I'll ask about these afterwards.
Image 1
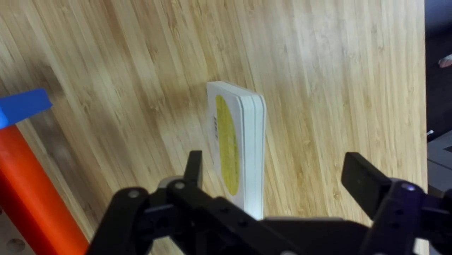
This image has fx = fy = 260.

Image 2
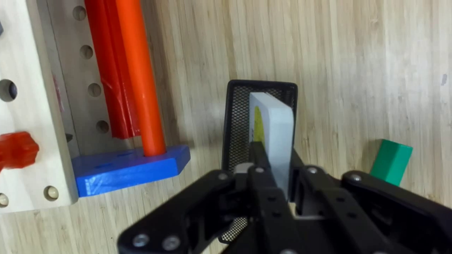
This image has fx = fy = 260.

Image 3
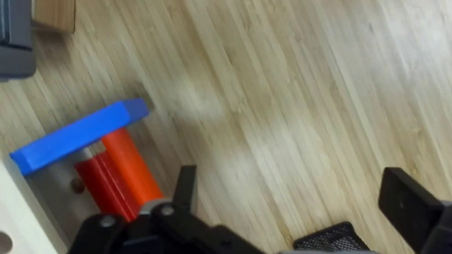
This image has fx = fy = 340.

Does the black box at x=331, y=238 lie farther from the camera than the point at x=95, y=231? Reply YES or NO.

YES

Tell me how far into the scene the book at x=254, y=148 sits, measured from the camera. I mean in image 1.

approx. 159 millimeters

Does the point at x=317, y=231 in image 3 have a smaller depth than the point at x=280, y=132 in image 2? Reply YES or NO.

NO

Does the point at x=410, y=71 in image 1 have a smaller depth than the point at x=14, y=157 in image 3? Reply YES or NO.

NO

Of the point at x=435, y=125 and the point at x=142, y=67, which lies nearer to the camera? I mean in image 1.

the point at x=142, y=67

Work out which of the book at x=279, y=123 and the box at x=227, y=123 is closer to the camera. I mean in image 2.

the book

